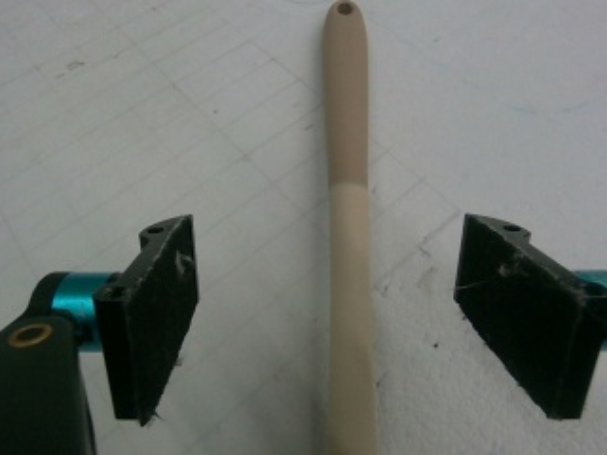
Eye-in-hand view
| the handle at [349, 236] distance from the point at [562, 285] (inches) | 3 |
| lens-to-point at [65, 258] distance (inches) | 6 |
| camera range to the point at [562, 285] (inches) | 3 |
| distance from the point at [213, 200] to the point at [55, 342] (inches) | 4 |
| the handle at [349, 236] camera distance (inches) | 6 |
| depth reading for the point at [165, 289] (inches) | 3 |
